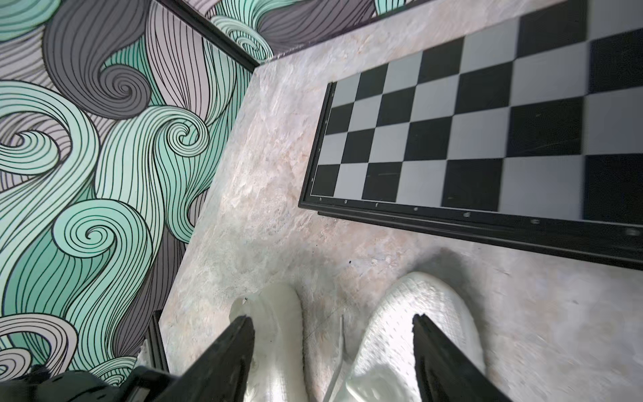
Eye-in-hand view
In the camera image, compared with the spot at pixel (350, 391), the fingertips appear higher.
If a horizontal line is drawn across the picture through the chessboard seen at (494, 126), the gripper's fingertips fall below it.
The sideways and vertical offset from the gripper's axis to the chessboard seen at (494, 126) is 11.8 centimetres right and 5.9 centimetres up.
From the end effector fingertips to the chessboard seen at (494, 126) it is 16.8 centimetres.
